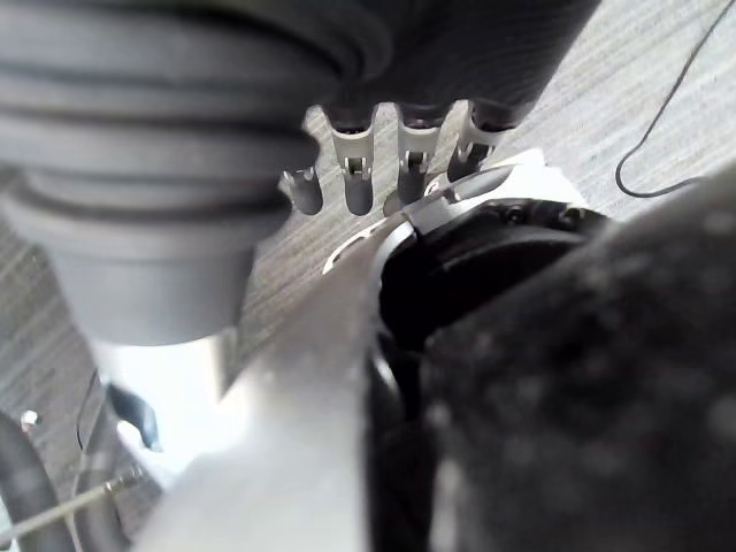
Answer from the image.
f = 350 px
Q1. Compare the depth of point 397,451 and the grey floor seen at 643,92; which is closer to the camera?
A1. point 397,451

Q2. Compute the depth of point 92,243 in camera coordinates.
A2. 3.7 centimetres

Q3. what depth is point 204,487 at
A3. 4.4 centimetres

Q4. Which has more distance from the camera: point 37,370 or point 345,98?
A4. point 37,370

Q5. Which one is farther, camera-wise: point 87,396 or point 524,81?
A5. point 87,396

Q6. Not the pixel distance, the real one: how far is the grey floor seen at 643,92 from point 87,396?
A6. 129.1 centimetres

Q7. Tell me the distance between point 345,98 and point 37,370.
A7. 114.7 centimetres

